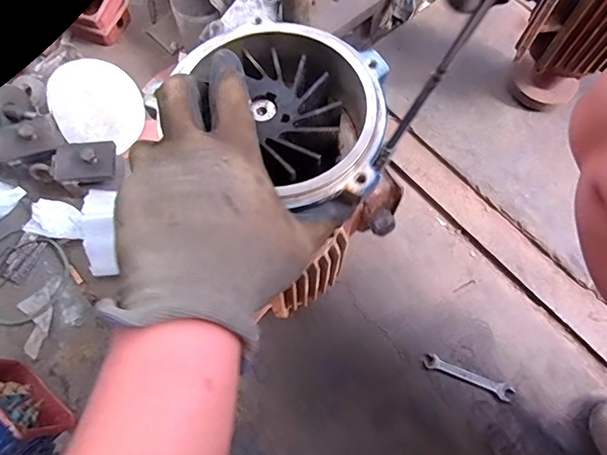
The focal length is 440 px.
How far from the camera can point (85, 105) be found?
0.780 m

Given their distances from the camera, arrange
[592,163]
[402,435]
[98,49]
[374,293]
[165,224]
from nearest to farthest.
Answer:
[165,224]
[592,163]
[402,435]
[374,293]
[98,49]

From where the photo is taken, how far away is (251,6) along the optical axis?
738 millimetres

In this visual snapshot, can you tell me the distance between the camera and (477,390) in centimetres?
65.9

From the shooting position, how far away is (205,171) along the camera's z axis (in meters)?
0.256

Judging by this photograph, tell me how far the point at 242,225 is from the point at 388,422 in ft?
1.669

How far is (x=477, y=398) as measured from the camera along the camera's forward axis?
2.149ft

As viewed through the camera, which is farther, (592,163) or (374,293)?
(374,293)

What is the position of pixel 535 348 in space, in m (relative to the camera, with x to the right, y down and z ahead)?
(0.359, 0.187, 0.685)

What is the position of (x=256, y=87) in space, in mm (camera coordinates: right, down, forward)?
(-34, -102, 322)

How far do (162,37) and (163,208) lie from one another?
0.777m

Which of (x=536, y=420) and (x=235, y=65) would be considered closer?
(x=235, y=65)

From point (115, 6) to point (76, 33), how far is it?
0.340 feet

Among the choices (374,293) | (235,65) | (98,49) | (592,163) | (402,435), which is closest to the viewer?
(235,65)

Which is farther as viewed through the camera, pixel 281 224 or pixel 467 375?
pixel 467 375

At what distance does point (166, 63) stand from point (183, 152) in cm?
72.7

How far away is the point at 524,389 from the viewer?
0.653 metres

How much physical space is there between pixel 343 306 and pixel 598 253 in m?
0.372

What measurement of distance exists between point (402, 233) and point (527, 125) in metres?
0.324

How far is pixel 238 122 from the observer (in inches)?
10.50

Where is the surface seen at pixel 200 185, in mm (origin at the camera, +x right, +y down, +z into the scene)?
(-59, -24, 253)

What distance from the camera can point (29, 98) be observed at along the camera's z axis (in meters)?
0.808

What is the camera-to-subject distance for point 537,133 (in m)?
0.811
